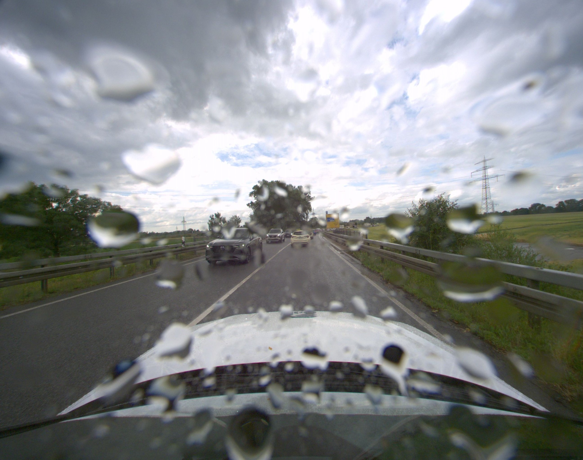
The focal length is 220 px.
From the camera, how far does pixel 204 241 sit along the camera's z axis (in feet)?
49.4

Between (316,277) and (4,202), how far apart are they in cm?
3219

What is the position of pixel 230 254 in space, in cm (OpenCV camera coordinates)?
(-307, 122, 1036)

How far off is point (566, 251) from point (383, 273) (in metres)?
45.0

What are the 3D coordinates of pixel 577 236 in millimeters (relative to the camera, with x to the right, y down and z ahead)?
(55687, 1548, 43140)

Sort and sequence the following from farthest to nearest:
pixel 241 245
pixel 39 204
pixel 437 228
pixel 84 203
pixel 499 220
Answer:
pixel 84 203, pixel 39 204, pixel 241 245, pixel 437 228, pixel 499 220

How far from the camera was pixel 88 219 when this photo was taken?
80.9 feet

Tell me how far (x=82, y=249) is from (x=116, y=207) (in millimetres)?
8007

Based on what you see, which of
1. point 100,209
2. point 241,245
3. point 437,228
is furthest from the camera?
point 100,209

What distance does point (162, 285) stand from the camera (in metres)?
6.28

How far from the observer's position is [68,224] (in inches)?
908

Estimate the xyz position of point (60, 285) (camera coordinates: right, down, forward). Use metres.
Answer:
(-6.99, 1.67, 6.47)

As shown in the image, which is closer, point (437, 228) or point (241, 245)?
point (437, 228)

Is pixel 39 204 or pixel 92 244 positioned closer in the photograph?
pixel 39 204

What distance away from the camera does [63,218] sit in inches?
884

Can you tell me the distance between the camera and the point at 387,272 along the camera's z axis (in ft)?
21.6

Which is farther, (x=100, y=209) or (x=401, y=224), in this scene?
(x=100, y=209)

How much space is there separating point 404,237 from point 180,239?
1170 cm

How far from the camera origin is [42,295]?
5.28 m

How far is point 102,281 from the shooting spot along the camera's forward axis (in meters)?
7.06

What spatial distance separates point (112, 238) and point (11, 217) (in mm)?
7761

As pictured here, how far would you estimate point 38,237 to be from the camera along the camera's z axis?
21.8 m

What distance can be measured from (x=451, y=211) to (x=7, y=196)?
3580 cm
